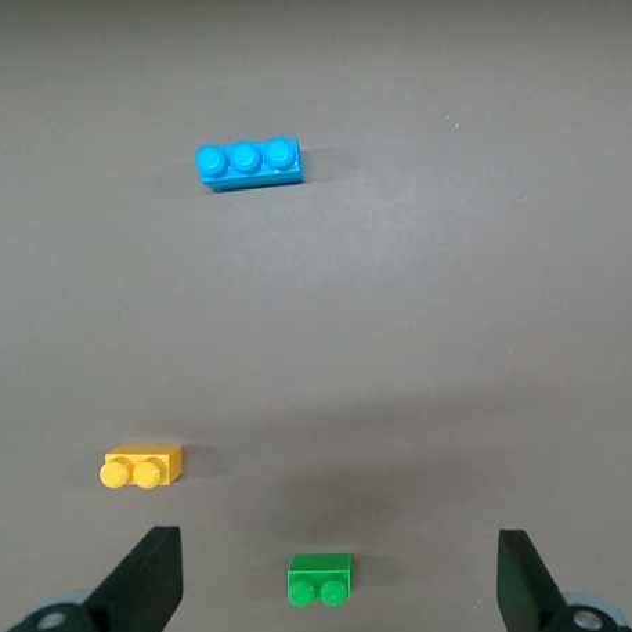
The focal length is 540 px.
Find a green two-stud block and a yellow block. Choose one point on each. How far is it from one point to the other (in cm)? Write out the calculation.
Green two-stud block: pixel (318, 574), depth ~ 53.5 cm
Yellow block: pixel (148, 466), depth ~ 50.9 cm
Gap across the image ~ 19.6 cm
Depth gap = 53.5 - 50.9 = 2.6 cm
Distance = sqrt(gap across the image**2 + depth gap**2) = sqrt(19.6**2 + 2.6**2) = 19.8 cm
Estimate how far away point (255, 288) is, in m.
0.548
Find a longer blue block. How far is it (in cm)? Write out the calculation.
Position in the image: (244, 165)
Edge pixels: (198, 170), (301, 158)
Apparent size = sqrt((301 - 198)**2 + (170 - 158)**2) = 104 px
True size ~ 9.5 cm
Distance = focal length * true size / apparent size = 540 * 9.5 / 104 = 49.3 cm
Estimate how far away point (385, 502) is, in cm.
56.9
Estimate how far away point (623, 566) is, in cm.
58.3
